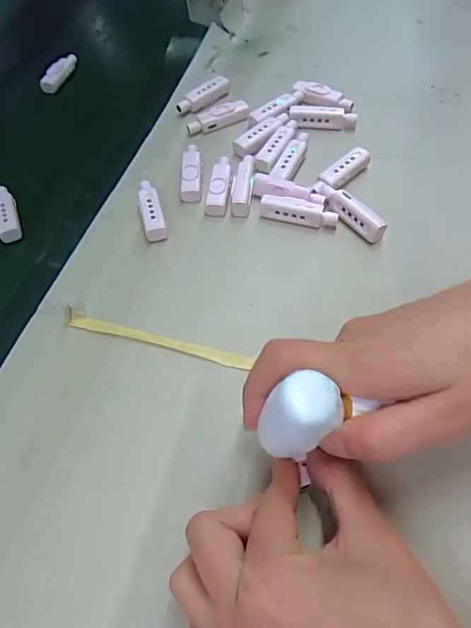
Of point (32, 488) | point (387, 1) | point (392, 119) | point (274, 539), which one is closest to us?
point (274, 539)

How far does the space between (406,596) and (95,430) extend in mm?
173

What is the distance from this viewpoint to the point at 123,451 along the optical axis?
26.4 centimetres

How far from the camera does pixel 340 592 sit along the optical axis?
0.560ft

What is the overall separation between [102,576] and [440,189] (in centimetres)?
36.4

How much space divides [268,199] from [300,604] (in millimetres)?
263

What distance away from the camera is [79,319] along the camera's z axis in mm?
318

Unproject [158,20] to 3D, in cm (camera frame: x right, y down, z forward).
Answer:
(-18.7, -71.6, 117.8)

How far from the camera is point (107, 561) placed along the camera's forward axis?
0.784 feet

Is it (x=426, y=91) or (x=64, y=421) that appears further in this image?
(x=426, y=91)

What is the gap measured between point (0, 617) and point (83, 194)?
288 mm

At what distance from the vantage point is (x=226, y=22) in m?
0.502

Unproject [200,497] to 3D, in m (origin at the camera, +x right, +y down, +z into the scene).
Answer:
(-0.018, 0.097, 0.254)

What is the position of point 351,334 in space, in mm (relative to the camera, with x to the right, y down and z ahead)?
(53, 9, 221)

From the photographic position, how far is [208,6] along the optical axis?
50.0cm

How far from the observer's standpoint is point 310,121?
16.17 inches

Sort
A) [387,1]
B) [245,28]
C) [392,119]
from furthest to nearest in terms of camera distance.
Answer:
[387,1] > [245,28] > [392,119]

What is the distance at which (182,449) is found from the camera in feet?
0.873

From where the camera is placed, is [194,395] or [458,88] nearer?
[194,395]

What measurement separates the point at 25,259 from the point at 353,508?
280 mm

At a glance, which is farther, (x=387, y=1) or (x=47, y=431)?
(x=387, y=1)

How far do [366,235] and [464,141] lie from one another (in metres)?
0.138

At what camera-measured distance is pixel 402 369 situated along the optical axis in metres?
0.205
